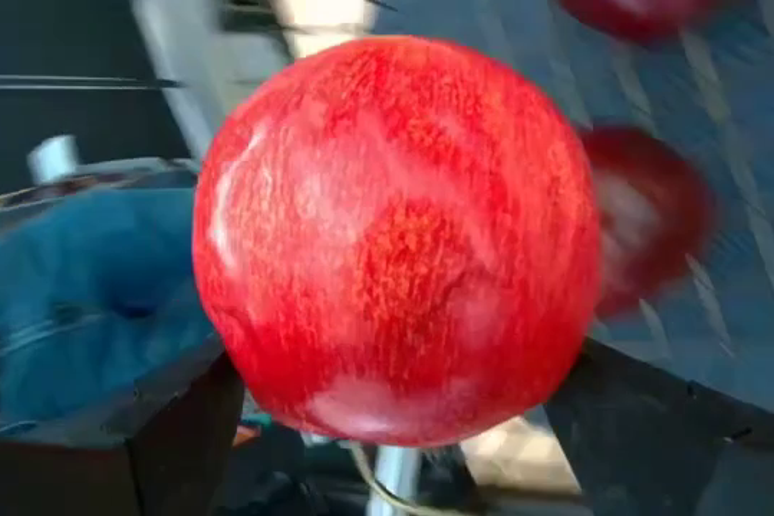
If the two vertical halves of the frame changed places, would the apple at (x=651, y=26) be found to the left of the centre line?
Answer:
yes
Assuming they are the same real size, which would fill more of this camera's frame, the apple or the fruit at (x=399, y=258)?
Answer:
the fruit
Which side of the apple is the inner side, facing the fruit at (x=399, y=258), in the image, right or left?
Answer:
left
